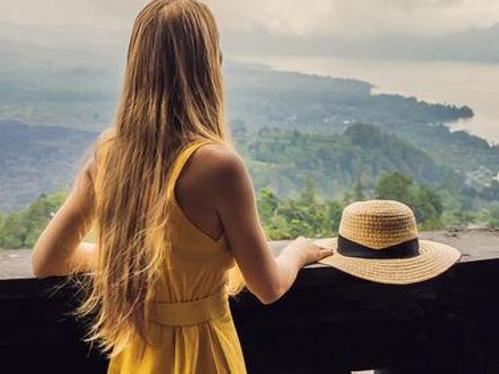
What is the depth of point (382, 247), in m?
1.914
